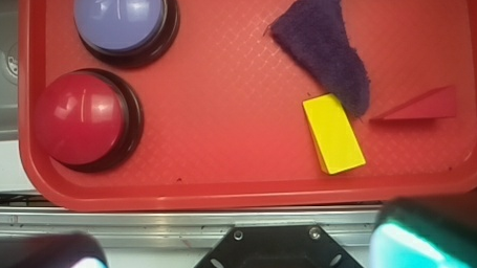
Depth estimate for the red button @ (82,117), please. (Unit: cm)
25.4 cm
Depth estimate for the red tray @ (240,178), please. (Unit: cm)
28.6 cm
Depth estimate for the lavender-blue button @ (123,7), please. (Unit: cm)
25.7 cm
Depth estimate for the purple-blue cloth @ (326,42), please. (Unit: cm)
27.6 cm
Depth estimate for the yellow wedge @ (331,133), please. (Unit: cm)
27.6 cm
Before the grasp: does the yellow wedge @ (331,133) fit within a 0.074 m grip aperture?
yes
